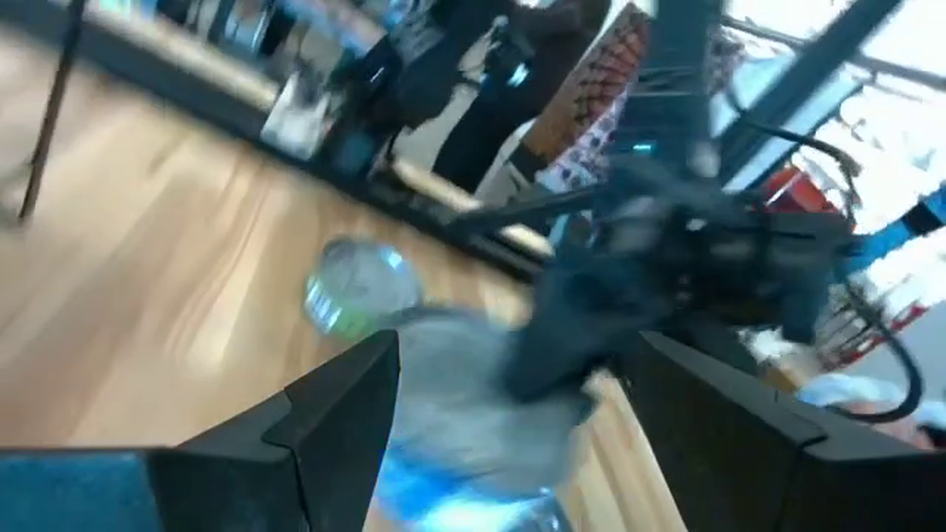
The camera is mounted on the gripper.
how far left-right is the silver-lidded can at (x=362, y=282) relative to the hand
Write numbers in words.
Left nine centimetres.
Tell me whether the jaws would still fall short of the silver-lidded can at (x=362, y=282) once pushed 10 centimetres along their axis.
Yes.
